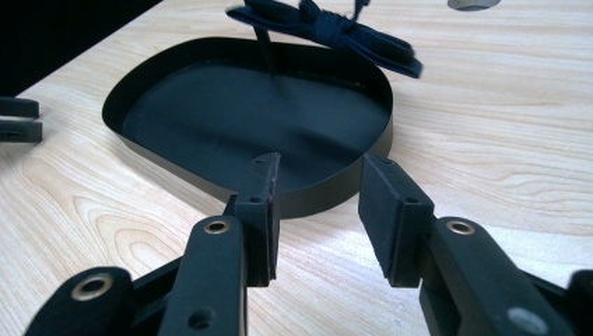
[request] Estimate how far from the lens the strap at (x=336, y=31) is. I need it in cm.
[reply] ~17.4 centimeters
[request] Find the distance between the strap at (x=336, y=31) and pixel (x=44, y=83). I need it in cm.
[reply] ~51.0 centimeters
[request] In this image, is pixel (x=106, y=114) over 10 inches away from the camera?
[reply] Yes
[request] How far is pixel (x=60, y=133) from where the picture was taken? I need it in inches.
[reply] ~13.9 inches
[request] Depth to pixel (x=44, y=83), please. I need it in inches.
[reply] ~18.4 inches
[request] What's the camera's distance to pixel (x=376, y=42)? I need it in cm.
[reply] ~16.8 centimeters
